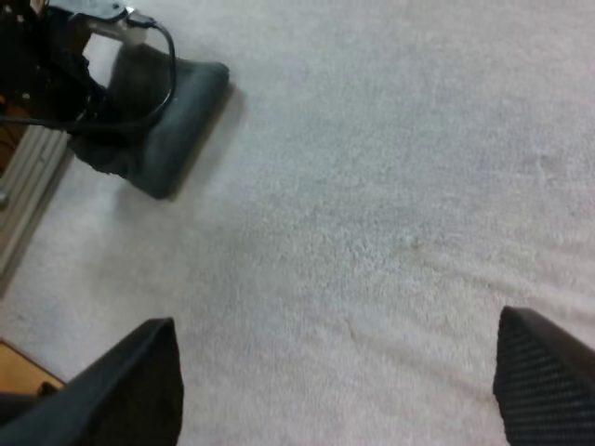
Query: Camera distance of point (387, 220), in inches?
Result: I'd say 18.2 in.
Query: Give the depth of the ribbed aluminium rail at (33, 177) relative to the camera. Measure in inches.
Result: Around 26.9 in.
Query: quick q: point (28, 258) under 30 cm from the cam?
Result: No
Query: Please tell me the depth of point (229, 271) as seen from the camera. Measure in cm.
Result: Close to 51.7 cm.
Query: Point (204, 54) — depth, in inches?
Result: Looks like 24.7 in.
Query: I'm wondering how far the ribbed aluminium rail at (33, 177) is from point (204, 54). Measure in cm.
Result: Roughly 25.8 cm.
